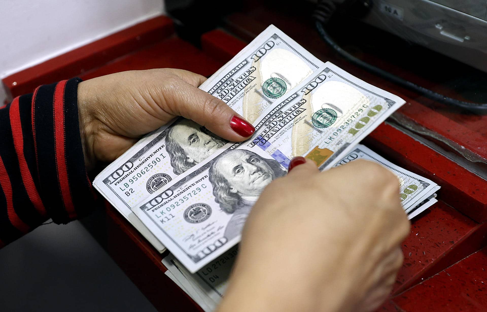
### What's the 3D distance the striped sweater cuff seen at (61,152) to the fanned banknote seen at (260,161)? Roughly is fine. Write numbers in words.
Twelve centimetres

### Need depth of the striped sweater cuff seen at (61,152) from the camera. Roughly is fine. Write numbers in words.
Thirty-two centimetres

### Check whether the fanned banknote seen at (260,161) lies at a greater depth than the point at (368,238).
Yes

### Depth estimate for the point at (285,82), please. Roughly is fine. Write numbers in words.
Thirty-five centimetres

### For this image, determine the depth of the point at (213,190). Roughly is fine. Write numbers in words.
Thirty-one centimetres

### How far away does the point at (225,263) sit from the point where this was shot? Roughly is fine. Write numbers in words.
Thirty centimetres

